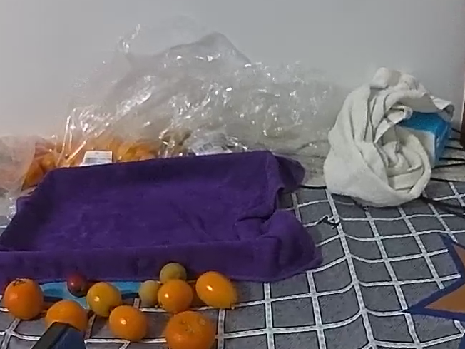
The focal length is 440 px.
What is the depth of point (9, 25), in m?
0.606
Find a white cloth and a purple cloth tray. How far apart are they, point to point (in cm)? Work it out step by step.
White cloth: at (376, 161), depth ≈ 50.6 cm
Purple cloth tray: at (201, 213), depth ≈ 53.7 cm
Gap in the image plane ≈ 21.7 cm
Depth gap = 53.7 - 50.6 = 3.1 cm
Straight-line distance = sqrt(gap in the image plane^2 + depth gap^2) = sqrt(21.7^2 + 3.1^2) = 21.9 cm
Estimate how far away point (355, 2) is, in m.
0.642
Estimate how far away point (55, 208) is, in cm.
56.3
